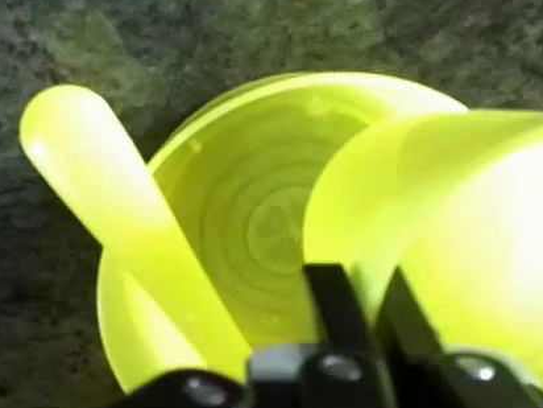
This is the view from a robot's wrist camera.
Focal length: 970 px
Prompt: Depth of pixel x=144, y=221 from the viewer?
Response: 23 cm.

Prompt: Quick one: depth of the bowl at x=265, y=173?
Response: 28 cm.

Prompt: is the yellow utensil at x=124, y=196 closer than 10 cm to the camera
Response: No.

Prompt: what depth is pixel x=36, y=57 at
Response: 27 cm.

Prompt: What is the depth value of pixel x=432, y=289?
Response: 24 cm.

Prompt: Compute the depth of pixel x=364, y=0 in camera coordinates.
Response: 28 cm.

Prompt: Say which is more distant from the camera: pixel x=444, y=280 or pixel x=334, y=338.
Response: Pixel x=444, y=280.

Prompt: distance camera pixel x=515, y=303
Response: 22 cm.

